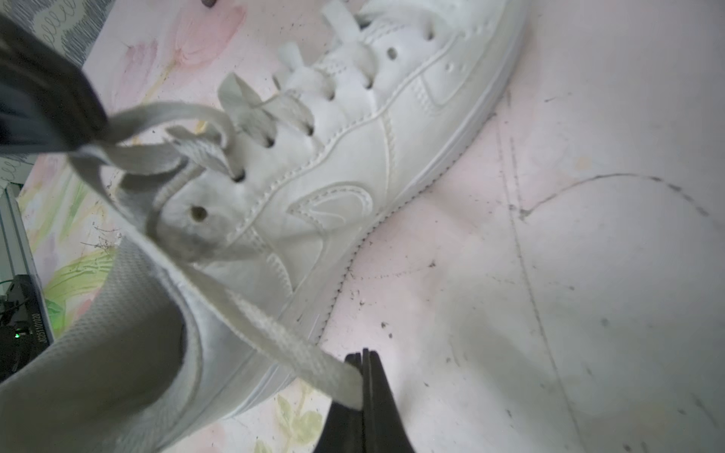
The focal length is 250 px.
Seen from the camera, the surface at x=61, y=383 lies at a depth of 0.098 metres.
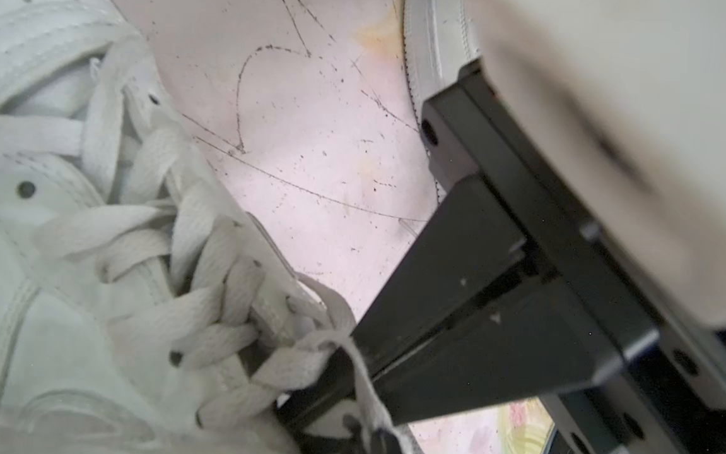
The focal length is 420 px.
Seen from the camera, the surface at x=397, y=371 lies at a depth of 0.098 metres.
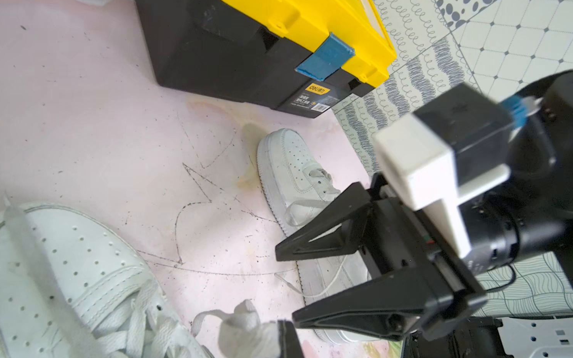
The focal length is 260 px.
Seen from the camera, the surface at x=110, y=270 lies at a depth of 0.143 metres.
